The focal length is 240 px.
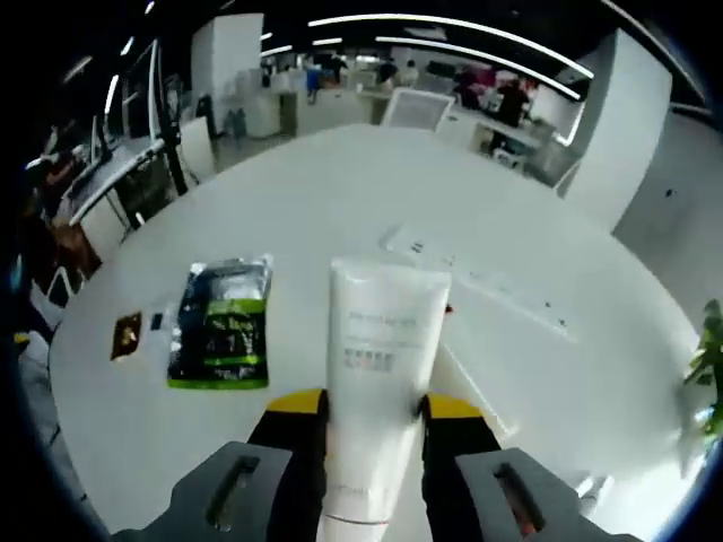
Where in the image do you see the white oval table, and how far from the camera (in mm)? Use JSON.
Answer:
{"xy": [338, 169], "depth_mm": 448}

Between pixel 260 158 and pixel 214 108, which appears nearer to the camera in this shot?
pixel 260 158

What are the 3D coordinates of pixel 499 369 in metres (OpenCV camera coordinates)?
(0.124, 0.087, 0.206)

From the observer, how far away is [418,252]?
302 millimetres

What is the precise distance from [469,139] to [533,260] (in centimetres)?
187.6

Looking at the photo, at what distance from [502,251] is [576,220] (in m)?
0.442

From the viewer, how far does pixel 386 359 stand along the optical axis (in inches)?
3.68

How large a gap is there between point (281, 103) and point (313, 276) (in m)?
3.609

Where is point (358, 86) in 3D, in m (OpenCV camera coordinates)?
(-0.177, -2.079, 1.900)

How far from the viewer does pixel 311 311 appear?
230 mm

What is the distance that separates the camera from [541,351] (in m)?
0.221

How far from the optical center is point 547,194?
568 millimetres

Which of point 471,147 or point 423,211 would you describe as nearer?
point 423,211

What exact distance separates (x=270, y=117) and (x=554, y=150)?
3.367 m

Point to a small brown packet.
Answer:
(127,334)

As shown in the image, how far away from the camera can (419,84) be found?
9.092 feet

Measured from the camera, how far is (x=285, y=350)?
7.86 inches

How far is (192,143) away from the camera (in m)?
1.143

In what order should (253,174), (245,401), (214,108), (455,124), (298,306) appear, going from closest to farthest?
(245,401) → (298,306) → (253,174) → (455,124) → (214,108)
